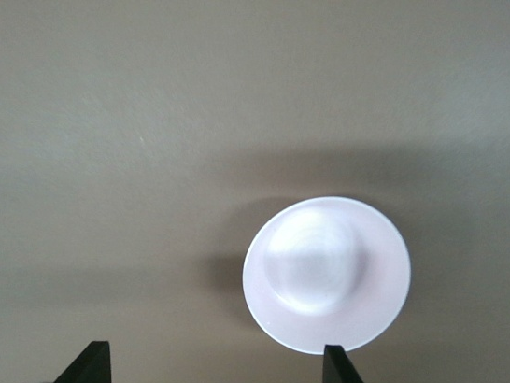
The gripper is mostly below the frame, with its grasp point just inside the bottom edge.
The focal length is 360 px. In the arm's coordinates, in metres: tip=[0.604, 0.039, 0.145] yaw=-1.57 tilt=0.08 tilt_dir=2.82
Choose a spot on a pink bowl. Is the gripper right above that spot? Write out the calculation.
Pink bowl: at (326, 273)
Going straight down, the gripper lands at: (232, 274)
Gap right in the picture ≈ 0.078 m
Gap up in the picture ≈ 0.001 m
Picture right, in the arm's axes = (cos(yaw), sin(yaw)) = (cos(-1.57), sin(-1.57)) = (0.001, -1.000)
Picture up, in the arm's axes = (-sin(yaw), cos(yaw)) = (1.000, 0.001)
Move = gap right · picture right + gap up · picture up = 0.078 · (0.001, -1.000) + 0.001 · (1.000, 0.001) = (0.001, -0.078) m
New position = tip + move = (0.604, 0.039) + (0.001, -0.078) = (0.605, -0.039) m
Length of the move = √(0.001² + (-0.078)²) = 0.078 m
Lined up (within 0.02 m)? 0.078 ≥ 0.02, so no
